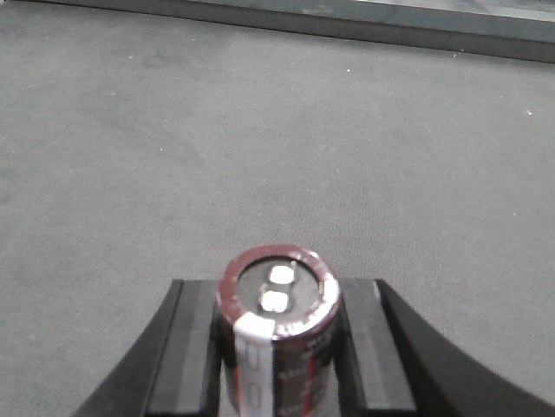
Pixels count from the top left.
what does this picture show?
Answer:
a shiny, dark reddish-brown cylindrical object with a dark top, between black gripper fingers over a plain grey surface.
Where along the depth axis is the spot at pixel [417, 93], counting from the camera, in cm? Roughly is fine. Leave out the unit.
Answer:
76
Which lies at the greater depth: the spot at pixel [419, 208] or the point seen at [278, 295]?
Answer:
spot at pixel [419, 208]
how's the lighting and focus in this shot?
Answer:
the light is fairly even, with bright reflections on the shiny object, and the image is a bit soft.
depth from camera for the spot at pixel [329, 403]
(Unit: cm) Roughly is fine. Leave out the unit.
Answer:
28
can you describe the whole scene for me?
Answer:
a mostly bare grey surface fills the view, with a raised dark edge or ledge running along the top. at the bottom, black gripper fingers sit around a glossy dark red-brown cylinder with a light stripe down its side. a few tiny light specks are scattered on the surface.
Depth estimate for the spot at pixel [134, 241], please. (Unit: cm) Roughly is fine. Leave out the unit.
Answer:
51
